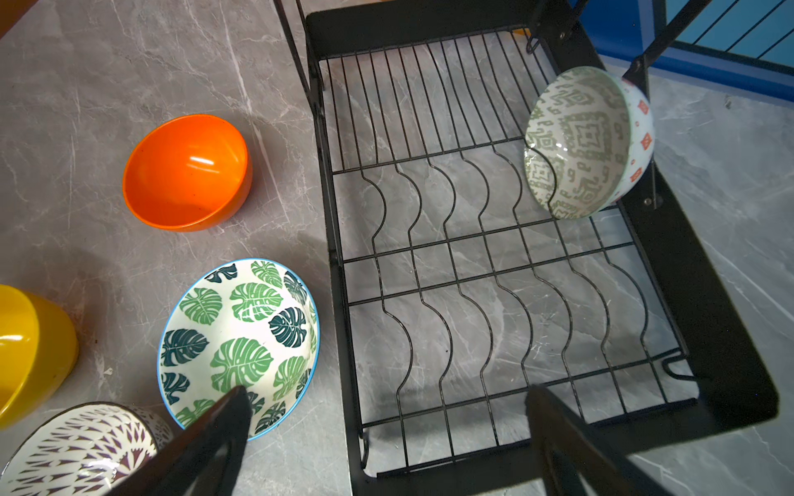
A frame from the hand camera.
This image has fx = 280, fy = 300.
Query: Estimate the camera's range to the grey-green patterned bowl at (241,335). Answer in cm.
Result: 25.3
Query: Should the hand be moved left or right to match up with the dish rack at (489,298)?
Result: right
Query: How far ahead along the tool axis is the dish rack from the TCP? Answer in cm.
Result: 15.5
Query: Please say if the grey-green patterned bowl is on the left or right of the tool.
Result: left
